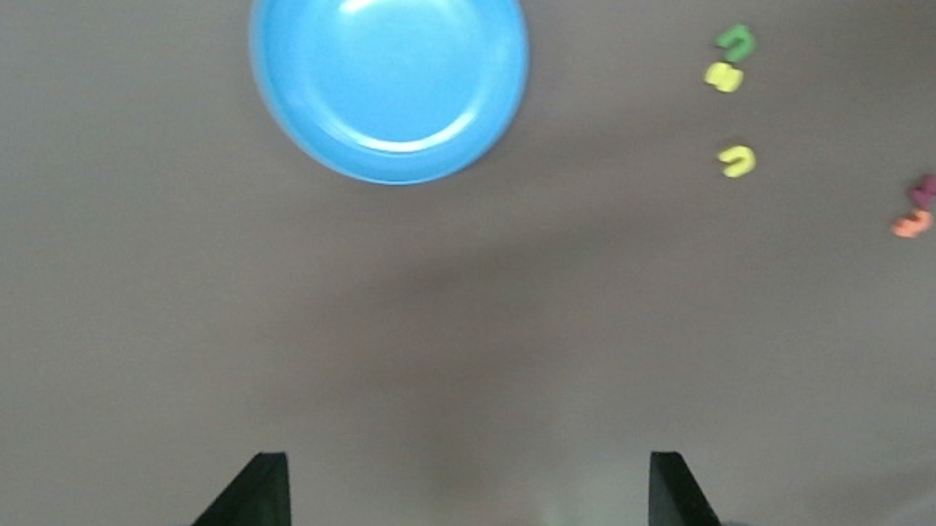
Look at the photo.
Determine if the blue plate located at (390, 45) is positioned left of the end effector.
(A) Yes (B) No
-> A
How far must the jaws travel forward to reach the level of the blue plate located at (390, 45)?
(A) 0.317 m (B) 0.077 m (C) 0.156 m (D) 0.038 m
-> A
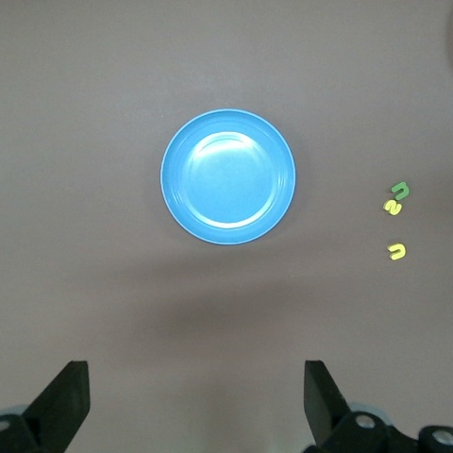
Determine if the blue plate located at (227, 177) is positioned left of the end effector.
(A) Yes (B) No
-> B
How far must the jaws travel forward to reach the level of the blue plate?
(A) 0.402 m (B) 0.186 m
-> A
